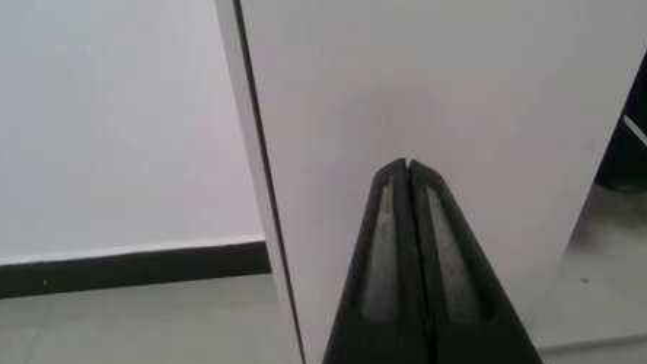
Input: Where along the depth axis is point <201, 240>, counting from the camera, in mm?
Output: 737
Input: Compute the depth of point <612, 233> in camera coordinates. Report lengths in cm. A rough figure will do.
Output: 62
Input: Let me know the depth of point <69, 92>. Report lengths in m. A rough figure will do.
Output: 0.58
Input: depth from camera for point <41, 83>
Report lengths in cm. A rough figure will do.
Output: 57
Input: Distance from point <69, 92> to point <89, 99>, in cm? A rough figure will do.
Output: 2
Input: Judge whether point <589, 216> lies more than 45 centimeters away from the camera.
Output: Yes
